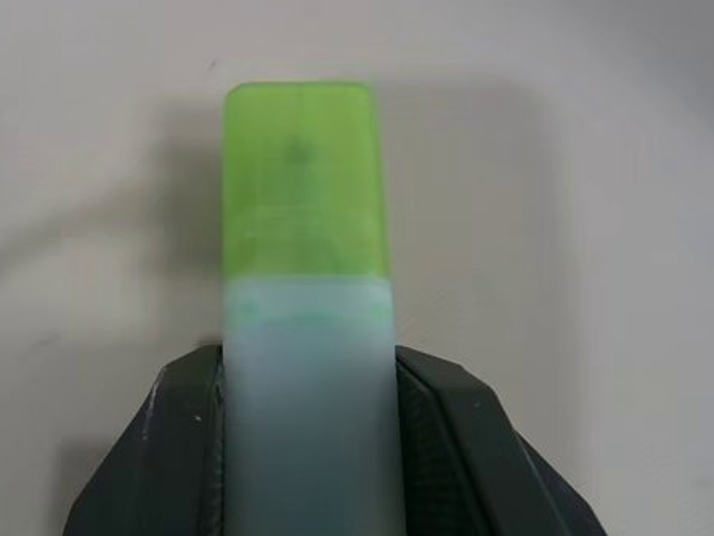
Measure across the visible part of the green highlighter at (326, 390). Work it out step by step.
Physical size ~ 2.3 cm
Endpoints: (228, 390), (395, 390)
Size in pixels = 395 - 228 = 167 px
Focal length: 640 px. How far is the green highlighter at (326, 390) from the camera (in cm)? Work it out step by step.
Depth = focal length * physical size / size in pixels = 640 * 2.3 / 167 = 8.8 cm
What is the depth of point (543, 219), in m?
0.114
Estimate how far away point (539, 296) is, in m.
0.110
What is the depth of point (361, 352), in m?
0.088
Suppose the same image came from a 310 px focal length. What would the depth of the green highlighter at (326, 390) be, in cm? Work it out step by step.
Depth = focal length * physical size / size in pixels = 310 * 2.3 / 167 = 4.3 cm
